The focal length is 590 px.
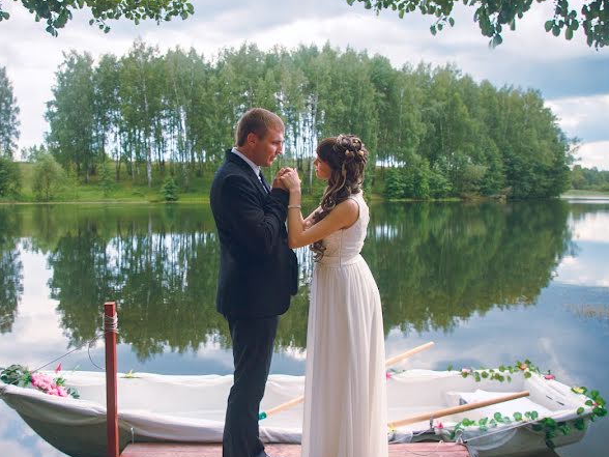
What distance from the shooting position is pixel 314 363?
3.44m

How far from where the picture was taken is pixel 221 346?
10.6 meters

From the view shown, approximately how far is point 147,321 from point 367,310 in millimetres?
9418

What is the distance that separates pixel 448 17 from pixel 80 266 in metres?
15.6

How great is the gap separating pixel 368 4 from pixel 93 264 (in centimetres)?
1527

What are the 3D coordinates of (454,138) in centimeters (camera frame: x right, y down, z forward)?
(1282, -775, 5214)

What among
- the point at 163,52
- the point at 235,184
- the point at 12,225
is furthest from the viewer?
the point at 163,52

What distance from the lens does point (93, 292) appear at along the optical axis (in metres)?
14.9

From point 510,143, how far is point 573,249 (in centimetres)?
3523

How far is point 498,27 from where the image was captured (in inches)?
190

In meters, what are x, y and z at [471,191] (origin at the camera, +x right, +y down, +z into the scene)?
(14.79, -3.31, 53.86)

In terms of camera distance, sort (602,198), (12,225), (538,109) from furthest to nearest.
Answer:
(602,198) → (538,109) → (12,225)

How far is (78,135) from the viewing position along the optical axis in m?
48.6

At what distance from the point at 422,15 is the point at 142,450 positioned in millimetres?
4391

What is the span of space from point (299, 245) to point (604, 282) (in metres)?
16.4

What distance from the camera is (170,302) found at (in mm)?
13832

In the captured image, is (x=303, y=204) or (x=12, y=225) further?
(x=303, y=204)

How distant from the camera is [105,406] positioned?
500cm

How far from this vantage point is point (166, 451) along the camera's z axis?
4.28 metres

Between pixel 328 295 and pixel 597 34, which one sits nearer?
pixel 328 295

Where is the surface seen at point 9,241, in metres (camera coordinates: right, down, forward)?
(-12.08, 0.55, 23.60)

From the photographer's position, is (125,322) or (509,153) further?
(509,153)

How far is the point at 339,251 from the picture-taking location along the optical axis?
340 cm
